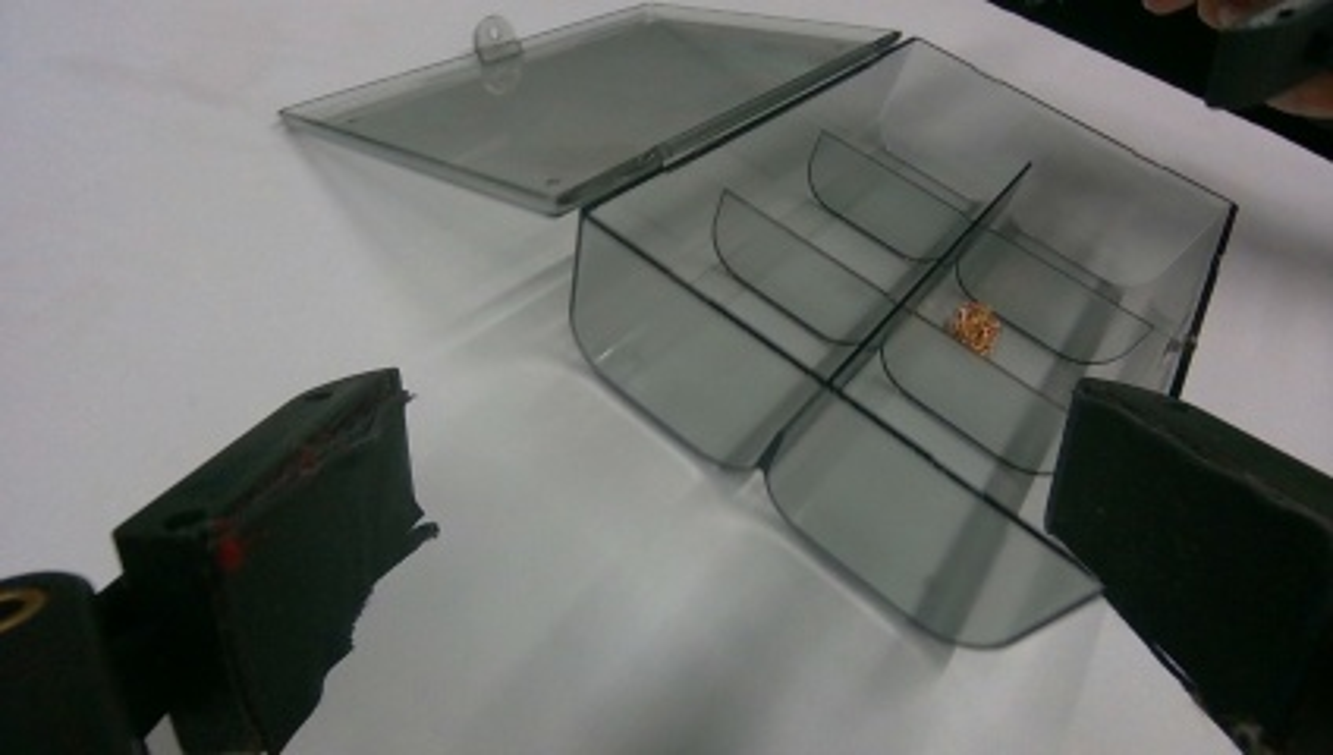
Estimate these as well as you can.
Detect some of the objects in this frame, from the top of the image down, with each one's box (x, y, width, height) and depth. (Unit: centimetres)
transparent gray plastic box: [283, 6, 953, 642]; 22.6 cm
small orange beaded object: [946, 302, 54, 53]; 21.4 cm

